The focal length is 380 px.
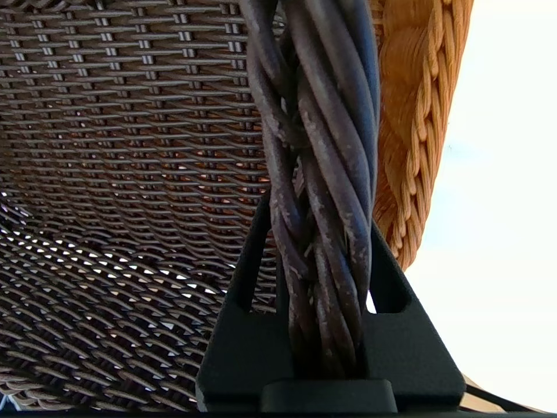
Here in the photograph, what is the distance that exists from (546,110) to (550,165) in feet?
0.124

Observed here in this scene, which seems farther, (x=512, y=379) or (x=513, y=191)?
(x=512, y=379)

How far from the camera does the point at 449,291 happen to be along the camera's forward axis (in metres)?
0.316

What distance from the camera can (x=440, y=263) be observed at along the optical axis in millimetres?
308

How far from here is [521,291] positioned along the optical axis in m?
0.295

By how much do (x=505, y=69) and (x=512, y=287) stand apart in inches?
6.49

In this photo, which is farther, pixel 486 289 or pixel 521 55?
pixel 486 289

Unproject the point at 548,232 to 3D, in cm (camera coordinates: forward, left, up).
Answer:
(27.1, -19.4, -1.7)

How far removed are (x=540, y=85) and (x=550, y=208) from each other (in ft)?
0.280

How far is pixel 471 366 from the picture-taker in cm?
33.7

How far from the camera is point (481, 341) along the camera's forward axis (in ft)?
1.060

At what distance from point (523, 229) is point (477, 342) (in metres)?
0.112

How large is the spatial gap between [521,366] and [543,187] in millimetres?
163

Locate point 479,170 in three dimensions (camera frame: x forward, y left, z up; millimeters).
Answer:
(270, -144, 28)

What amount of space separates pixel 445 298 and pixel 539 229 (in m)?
0.090

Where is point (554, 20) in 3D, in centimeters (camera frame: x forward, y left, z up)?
(22.4, -16.3, 11.2)

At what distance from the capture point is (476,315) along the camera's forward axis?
31.5 centimetres

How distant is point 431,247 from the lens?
306 mm

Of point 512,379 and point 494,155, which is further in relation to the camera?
point 512,379

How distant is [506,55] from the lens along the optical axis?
238 millimetres

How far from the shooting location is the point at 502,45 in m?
0.237
